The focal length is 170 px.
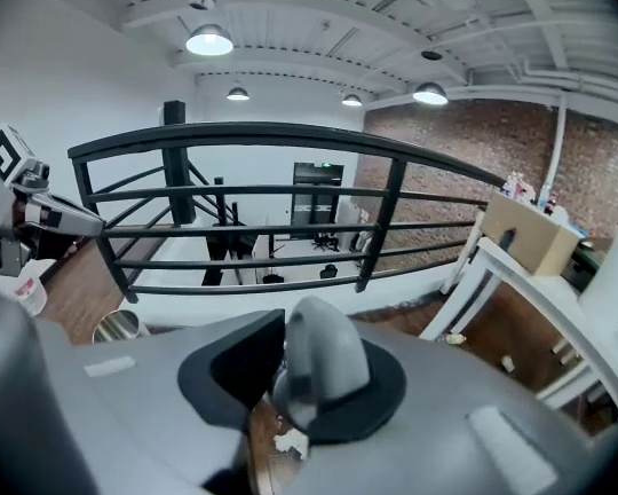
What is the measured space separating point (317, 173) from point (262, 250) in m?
3.594

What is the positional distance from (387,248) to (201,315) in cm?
508.4

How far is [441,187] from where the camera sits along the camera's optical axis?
3082mm

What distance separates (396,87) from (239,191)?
5285 millimetres

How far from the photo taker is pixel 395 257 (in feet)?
15.381

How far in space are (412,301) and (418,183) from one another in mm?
3637

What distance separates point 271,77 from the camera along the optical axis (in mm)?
3624

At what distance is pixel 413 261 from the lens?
405.7 centimetres

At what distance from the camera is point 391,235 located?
15.622 ft

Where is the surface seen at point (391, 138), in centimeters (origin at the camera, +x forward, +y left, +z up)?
(417.0, -246.8, 309.2)

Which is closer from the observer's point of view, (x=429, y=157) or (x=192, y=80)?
(x=429, y=157)

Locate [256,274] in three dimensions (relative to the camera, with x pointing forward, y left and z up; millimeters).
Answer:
(3994, 1228, -654)

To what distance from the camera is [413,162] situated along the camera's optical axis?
0.676 meters

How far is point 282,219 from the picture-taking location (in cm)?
647.6

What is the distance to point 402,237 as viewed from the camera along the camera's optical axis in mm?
4382

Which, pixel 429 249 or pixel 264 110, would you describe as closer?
pixel 429 249

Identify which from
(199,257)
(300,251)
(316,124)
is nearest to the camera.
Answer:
(199,257)
